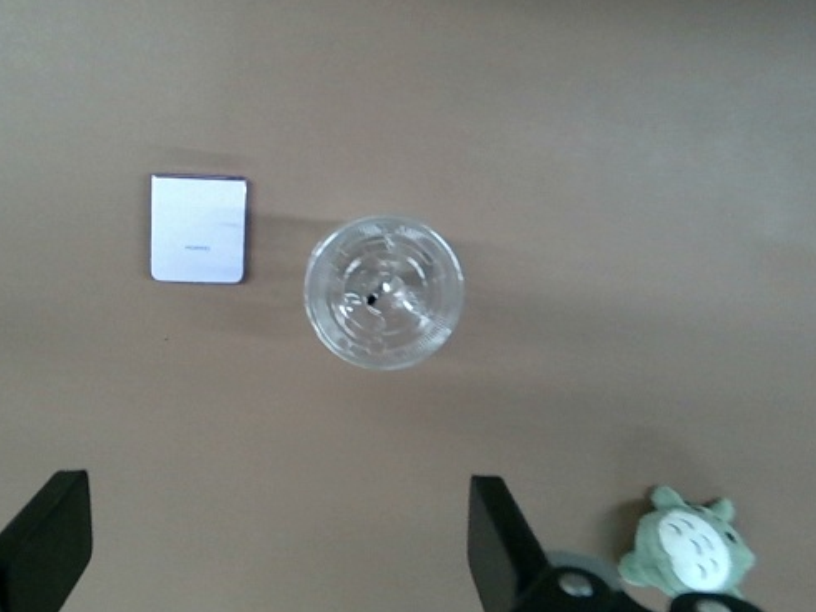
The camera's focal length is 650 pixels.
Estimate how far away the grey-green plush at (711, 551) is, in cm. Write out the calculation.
True size ~ 10.7 cm
Edges: (636, 529), (752, 564)
Apparent size = sqrt((752 - 636)**2 + (564 - 529)**2) = 121 px
Distance = focal length * true size / apparent size = 650 * 10.7 / 121 = 57.5 cm
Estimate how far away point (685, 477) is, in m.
0.589
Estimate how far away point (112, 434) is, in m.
0.560
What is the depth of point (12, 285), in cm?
53.7
